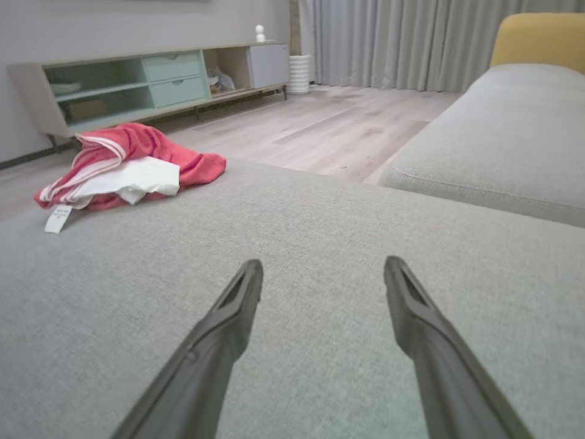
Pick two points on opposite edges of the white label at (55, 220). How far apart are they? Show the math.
Physical size ≈ 3.4 cm
Edges: (49, 232), (65, 205)
Size in pixels = sqrt((65 - 49)^2 + (232 - 205)^2) = 31 px
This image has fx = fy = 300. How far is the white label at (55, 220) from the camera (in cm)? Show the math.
Depth = focal length * physical size / size in pixels = 300 * 3.4 / 31 = 32.9 cm
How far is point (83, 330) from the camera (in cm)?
20.9
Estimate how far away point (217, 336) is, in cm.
7.7
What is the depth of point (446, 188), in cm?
49.9
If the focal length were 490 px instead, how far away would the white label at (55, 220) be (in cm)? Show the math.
Depth = focal length * physical size / size in pixels = 490 * 3.4 / 31 = 53.7 cm
